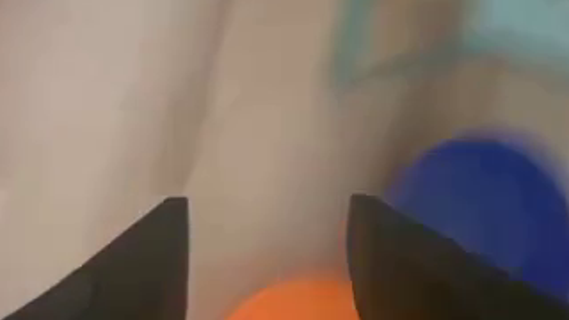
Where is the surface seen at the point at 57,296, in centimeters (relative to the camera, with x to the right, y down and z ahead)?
(-2.6, 1.5, 6.4)

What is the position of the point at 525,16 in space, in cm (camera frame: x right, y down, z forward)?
(8.0, -4.8, 19.9)

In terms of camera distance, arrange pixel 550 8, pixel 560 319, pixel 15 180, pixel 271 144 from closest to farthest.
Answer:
pixel 560 319 → pixel 550 8 → pixel 15 180 → pixel 271 144

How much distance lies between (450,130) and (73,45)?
0.23 meters

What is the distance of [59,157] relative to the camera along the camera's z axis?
0.30 m

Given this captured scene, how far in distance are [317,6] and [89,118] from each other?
14.7cm

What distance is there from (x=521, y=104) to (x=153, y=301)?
1.148ft

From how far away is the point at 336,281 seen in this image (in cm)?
34.3

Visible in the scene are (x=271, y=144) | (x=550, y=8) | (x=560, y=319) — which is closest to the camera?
(x=560, y=319)

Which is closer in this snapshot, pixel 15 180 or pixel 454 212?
pixel 15 180

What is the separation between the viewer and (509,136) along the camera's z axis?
0.37 m

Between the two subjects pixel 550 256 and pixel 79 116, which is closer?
pixel 79 116

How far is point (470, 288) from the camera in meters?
0.07

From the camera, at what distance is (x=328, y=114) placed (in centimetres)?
34.2

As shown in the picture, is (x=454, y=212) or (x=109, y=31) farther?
(x=454, y=212)

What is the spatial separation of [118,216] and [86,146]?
4.2 centimetres

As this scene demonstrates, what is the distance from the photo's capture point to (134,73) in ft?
1.03

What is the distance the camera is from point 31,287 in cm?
30.0

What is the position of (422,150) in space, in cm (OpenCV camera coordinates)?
(8.1, -0.6, 35.7)

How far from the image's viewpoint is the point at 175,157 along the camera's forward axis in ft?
1.05

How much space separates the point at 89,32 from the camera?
30.7 cm

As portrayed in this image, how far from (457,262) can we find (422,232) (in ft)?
0.04

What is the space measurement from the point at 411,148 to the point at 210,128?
121 mm
